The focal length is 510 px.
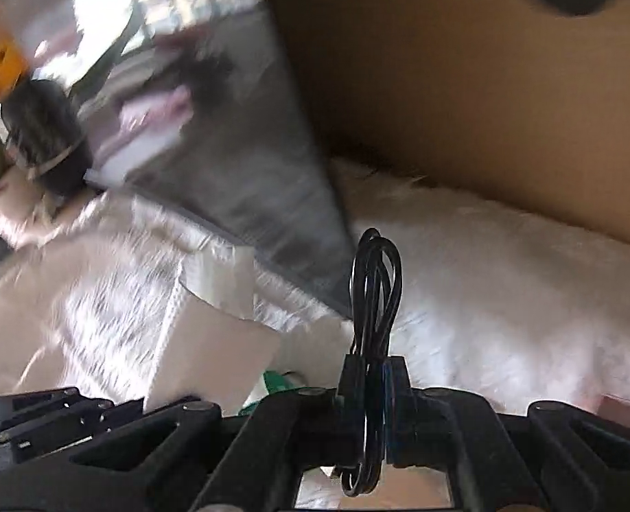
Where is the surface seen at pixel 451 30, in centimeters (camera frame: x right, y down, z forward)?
(8.8, -15.1, 30.9)

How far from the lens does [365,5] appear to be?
0.347 meters

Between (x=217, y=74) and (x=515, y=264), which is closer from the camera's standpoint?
(x=217, y=74)

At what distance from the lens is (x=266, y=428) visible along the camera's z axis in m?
0.082

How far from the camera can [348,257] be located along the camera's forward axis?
33.3 centimetres

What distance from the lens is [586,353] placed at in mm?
323

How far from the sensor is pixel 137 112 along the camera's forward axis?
47.9cm

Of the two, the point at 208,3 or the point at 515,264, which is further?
the point at 515,264

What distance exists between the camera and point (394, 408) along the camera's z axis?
0.312 ft

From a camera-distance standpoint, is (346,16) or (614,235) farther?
(346,16)

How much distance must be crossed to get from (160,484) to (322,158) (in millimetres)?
235

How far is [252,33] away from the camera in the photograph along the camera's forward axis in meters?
0.251

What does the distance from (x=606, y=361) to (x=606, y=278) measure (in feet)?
0.195

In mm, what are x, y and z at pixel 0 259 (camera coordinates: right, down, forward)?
(-614, 8, 858)

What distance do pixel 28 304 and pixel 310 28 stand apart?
2.100 ft

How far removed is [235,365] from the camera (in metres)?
0.222

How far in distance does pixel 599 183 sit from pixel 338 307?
22.0 cm

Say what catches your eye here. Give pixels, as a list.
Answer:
- black cable (378, 292)
